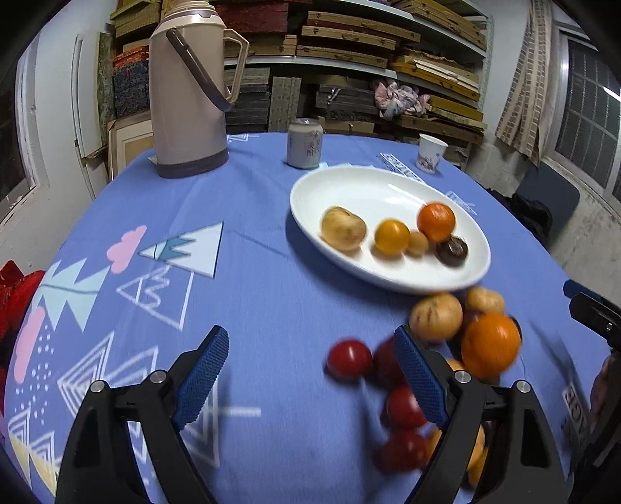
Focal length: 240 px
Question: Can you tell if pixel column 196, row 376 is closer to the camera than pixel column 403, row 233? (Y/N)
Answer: Y.

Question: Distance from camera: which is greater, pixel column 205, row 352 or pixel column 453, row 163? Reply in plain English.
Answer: Pixel column 453, row 163 sits farther back.

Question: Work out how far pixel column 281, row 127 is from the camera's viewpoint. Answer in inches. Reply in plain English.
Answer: 49 inches, roughly.

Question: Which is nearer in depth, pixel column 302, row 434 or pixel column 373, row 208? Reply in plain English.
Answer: That's pixel column 302, row 434.

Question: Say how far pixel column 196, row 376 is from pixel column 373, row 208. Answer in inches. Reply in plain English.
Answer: Around 12 inches.

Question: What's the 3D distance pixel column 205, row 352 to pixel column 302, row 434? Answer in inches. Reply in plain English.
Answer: Roughly 3 inches in a straight line.

